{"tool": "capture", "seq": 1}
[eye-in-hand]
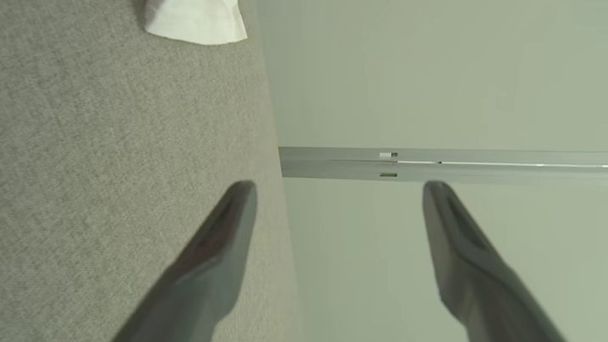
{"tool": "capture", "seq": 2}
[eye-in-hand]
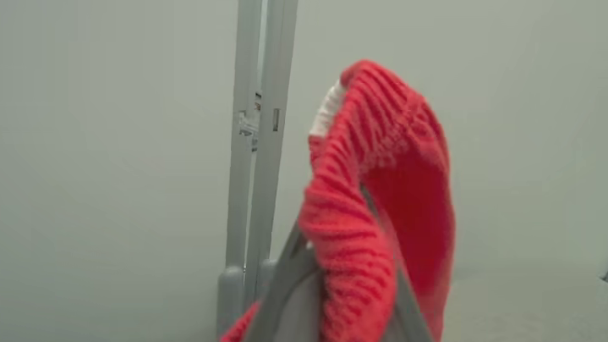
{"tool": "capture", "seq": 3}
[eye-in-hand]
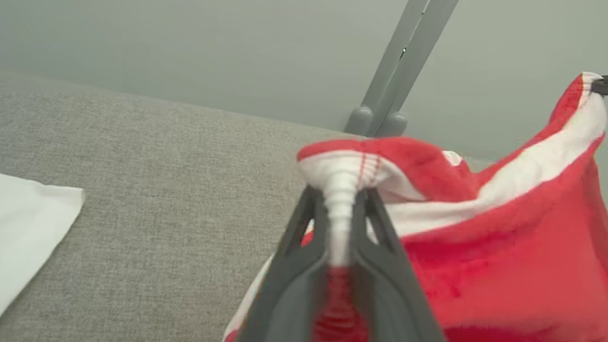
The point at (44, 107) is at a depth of 26.8 centimetres.
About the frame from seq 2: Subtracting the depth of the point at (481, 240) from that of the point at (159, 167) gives -29.6 centimetres.
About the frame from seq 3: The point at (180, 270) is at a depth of 19.8 centimetres.
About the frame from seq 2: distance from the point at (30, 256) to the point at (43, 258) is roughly 1.4 centimetres
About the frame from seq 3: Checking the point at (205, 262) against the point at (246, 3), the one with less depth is the point at (205, 262).
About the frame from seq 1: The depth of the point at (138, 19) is 19.8 centimetres.
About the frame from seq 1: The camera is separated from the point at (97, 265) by 17.9 centimetres.
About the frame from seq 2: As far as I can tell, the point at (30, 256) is 52.9 centimetres from the camera.
